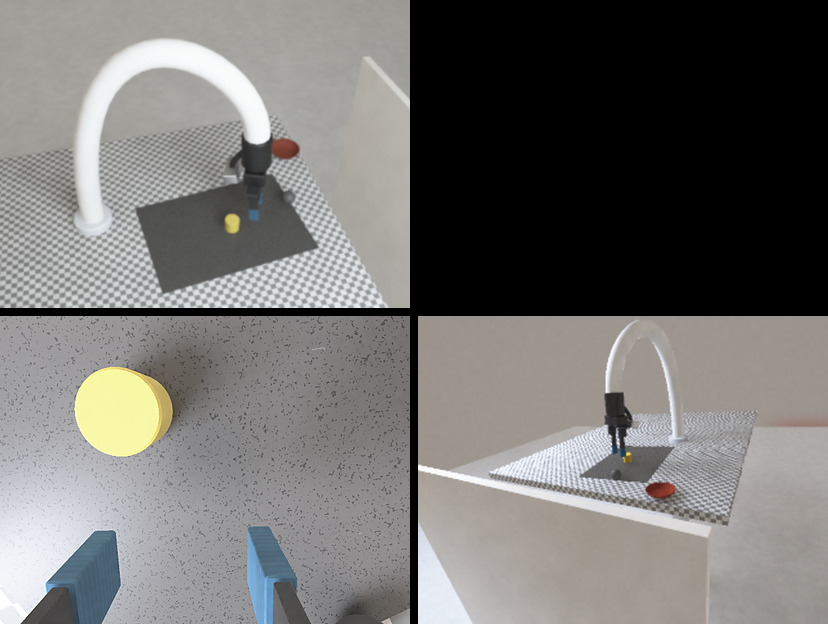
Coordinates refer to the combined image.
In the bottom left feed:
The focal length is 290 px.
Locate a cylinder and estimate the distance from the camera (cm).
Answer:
(122,411), 10.6 cm

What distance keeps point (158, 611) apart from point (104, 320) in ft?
0.497

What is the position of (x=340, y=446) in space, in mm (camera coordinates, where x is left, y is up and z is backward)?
(-65, 11, -138)

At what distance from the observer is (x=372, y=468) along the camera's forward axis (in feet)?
0.460

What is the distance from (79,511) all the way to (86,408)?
65 mm

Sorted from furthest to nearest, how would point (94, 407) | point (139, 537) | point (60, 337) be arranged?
point (139, 537) > point (60, 337) > point (94, 407)

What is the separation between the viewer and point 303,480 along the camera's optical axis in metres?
0.143

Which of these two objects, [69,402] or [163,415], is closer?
[163,415]

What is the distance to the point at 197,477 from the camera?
0.144 meters

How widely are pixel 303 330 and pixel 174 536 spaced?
0.116 metres

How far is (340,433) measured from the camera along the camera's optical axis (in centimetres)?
13.7

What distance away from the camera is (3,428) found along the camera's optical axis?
0.141 meters

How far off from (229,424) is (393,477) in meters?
0.085

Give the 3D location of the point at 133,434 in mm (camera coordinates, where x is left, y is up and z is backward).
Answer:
(27, 13, -108)

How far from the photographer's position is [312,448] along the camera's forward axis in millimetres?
139

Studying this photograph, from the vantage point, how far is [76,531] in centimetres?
15.2

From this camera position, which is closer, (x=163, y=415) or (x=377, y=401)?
(x=163, y=415)

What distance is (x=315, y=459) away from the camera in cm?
14.0
